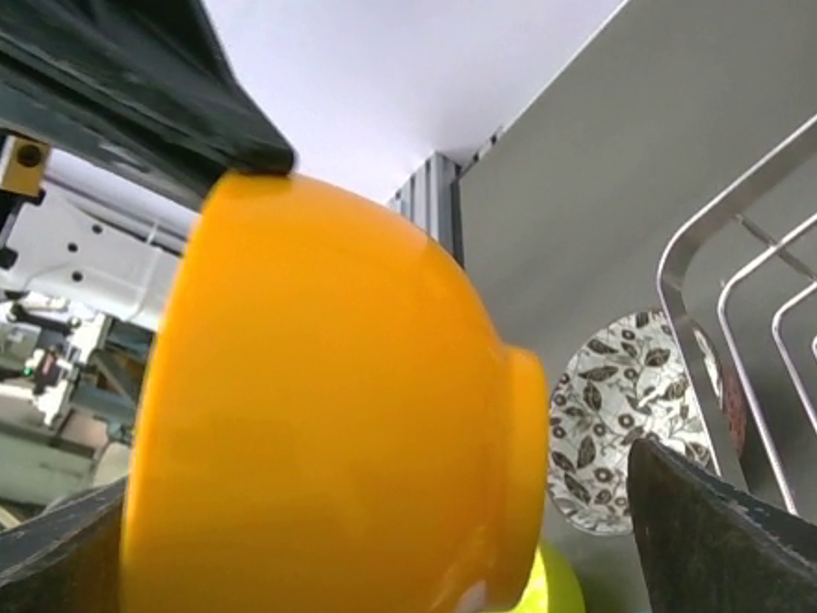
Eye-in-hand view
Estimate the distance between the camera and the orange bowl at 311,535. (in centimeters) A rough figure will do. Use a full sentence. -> The camera sees the orange bowl at 311,535 at a depth of 10 cm.
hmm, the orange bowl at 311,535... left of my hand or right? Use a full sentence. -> For alignment with the orange bowl at 311,535, the direction of travel is left.
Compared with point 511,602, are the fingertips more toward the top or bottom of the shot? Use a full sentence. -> The fingertips are nearer the top of the shot than point 511,602.
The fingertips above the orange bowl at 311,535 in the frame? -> Yes.
